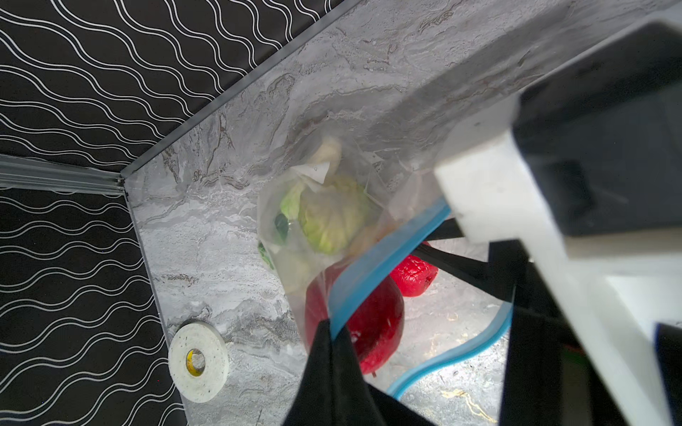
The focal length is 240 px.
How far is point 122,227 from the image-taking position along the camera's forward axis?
0.525 m

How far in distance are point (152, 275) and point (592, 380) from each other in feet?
1.934

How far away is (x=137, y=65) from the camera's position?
1.206 ft

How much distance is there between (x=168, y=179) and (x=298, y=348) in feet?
1.254

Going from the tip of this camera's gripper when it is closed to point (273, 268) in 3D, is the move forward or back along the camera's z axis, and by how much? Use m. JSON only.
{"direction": "forward", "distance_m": 0.293}

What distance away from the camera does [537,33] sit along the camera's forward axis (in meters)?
0.315

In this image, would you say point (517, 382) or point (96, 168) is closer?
point (517, 382)

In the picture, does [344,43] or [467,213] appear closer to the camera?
[467,213]

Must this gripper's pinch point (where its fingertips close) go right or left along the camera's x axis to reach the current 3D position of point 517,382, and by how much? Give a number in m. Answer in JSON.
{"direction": "right", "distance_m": 0.060}

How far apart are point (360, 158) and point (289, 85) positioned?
0.576ft

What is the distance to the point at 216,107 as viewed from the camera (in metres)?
0.467

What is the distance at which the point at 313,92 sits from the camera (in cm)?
39.7

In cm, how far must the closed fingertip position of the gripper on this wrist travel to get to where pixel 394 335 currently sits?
5.1

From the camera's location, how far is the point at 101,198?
51.7 cm

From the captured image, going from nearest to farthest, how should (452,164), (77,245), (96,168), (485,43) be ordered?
(452,164) < (485,43) < (77,245) < (96,168)

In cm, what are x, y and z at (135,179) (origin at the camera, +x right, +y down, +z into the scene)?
(-41.2, -3.8, 49.3)

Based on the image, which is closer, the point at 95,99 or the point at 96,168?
the point at 95,99

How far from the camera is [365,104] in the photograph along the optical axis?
371 mm

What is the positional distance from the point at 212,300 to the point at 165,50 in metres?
0.387

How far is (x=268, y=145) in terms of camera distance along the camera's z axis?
0.412m

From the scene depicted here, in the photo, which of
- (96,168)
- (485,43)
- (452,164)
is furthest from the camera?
(96,168)

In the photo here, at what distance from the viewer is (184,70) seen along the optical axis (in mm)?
406

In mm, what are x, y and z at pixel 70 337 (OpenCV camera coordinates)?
(-423, 207, 381)

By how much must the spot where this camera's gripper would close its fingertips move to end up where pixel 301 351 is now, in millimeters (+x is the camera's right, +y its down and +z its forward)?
(-52, 171, 277)

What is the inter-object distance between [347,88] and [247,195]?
9.41 inches

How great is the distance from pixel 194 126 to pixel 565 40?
60.7 centimetres

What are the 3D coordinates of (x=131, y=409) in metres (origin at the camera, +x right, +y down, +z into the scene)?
(-0.345, 0.335, 0.406)
